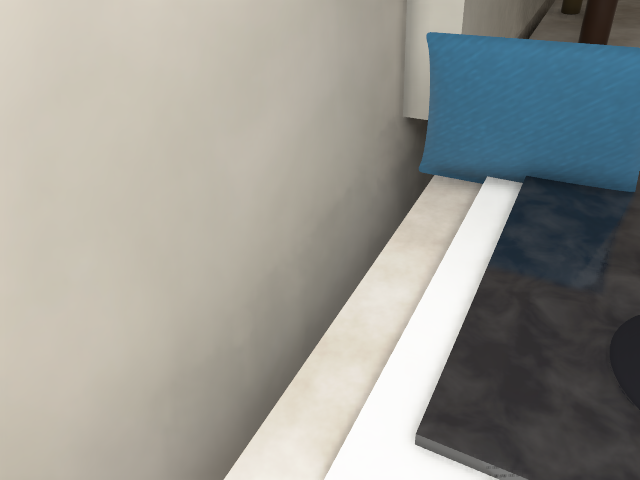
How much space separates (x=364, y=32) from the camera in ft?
2.577

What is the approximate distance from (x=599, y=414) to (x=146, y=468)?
45.9cm

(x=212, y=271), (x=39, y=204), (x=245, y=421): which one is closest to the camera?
(x=39, y=204)

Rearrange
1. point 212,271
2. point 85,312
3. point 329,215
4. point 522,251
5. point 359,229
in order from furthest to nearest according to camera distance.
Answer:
point 359,229
point 329,215
point 522,251
point 212,271
point 85,312

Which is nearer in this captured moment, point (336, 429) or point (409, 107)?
point (336, 429)

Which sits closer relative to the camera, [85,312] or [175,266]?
[85,312]

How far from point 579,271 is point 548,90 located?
0.271 metres

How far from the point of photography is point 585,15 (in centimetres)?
135.2

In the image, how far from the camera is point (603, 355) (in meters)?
0.535

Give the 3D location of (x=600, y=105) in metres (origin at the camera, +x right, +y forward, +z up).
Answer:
(0.387, 0.721, 0.185)

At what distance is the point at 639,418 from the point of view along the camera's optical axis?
475 millimetres

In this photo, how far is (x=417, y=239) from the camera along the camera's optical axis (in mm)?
771

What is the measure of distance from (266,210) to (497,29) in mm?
792

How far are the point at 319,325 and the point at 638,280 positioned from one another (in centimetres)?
48.3

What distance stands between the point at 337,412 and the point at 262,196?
26.7 centimetres

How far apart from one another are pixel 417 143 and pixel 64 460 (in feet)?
3.037

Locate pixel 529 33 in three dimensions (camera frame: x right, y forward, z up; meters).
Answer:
(0.891, 2.226, 0.879)

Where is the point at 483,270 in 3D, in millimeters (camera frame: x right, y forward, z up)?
(212, 679, -40)

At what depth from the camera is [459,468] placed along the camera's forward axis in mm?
465

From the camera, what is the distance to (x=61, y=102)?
0.372m

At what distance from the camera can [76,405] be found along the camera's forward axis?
0.452m

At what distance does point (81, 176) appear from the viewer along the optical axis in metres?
0.401

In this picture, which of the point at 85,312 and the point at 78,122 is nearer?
the point at 78,122
